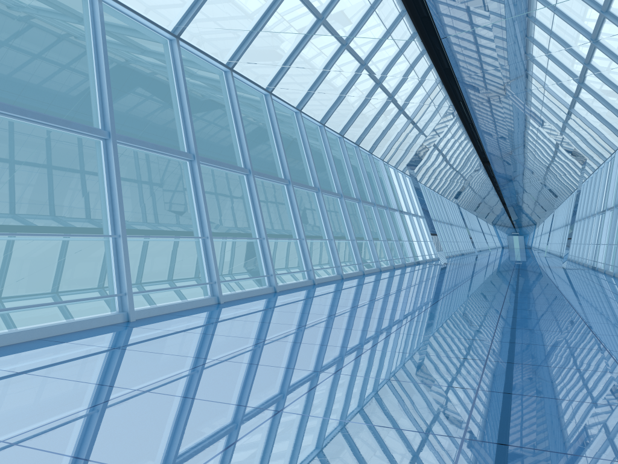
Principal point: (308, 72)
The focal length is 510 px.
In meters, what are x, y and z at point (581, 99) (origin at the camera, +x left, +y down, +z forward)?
(-6.14, 0.62, 11.51)

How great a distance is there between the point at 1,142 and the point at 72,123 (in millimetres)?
53588

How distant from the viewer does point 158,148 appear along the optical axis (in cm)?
775

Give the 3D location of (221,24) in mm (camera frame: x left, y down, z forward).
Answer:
(1391, -767, 8152)

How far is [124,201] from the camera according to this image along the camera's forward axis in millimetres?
44849

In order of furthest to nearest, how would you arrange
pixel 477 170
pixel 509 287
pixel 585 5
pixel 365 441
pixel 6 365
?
pixel 477 170, pixel 509 287, pixel 585 5, pixel 6 365, pixel 365 441

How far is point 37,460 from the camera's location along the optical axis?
2232mm

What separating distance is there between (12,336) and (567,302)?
26.9 ft

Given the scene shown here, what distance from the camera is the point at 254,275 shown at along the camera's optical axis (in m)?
32.9

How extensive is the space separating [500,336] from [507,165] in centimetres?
1467

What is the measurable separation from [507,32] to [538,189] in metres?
26.4

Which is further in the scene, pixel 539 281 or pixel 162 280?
pixel 162 280

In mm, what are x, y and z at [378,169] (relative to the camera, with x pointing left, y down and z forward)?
(-5170, 7239, 38229)

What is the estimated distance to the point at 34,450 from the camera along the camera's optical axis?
2331 mm

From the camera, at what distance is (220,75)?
4499 cm

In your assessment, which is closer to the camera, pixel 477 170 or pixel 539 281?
pixel 539 281

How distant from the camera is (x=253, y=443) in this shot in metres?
2.45

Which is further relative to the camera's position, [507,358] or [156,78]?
[156,78]

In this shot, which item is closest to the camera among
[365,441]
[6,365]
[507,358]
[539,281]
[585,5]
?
[365,441]

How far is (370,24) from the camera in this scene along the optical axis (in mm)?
6812

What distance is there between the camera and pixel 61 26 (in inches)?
2133

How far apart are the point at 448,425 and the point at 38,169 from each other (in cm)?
5483

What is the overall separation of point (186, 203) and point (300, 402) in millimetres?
39428
